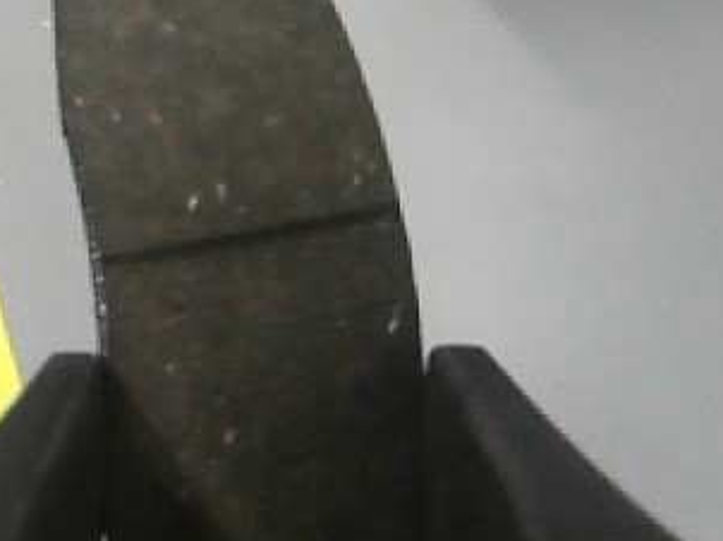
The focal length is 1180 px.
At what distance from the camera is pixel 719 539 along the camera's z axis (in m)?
1.303

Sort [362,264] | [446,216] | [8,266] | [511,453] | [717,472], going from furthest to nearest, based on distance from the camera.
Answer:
[446,216]
[8,266]
[717,472]
[362,264]
[511,453]

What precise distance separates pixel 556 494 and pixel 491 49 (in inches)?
76.42

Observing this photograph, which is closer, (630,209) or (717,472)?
(717,472)

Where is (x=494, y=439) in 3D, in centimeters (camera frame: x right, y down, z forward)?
(1.1, 1.5, 10.7)

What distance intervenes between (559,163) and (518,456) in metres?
1.686

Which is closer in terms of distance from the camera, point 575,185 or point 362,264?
point 362,264

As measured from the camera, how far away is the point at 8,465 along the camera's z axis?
3.99 inches

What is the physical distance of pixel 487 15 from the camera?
2068mm

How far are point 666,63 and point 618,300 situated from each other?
1.868 ft

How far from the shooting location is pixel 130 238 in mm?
123

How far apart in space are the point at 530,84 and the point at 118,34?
72.02 inches

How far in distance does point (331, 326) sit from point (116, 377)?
2.3cm

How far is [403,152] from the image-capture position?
1772 mm

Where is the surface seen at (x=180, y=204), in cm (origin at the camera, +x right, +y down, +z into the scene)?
(-1.9, -0.7, 12.3)

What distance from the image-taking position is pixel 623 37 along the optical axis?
6.606 feet

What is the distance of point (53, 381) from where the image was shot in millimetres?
118

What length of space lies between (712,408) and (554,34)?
81.6 cm

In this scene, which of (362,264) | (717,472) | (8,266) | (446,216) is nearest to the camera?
(362,264)

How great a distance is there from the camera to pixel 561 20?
2054 millimetres

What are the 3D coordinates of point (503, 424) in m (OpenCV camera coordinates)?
(0.013, 0.014, 0.110)

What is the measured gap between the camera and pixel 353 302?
12.7 cm

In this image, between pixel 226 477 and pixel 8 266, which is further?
pixel 8 266
